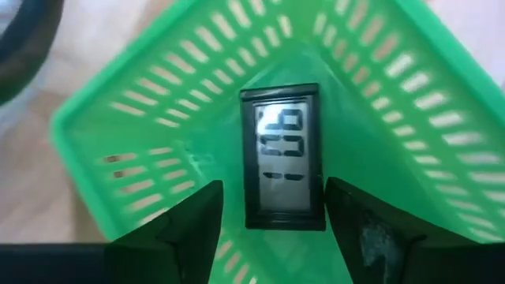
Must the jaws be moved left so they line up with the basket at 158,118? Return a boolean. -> true
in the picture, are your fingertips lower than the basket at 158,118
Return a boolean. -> true
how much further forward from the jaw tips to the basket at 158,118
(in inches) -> 0.5
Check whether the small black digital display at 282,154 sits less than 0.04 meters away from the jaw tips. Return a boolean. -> true
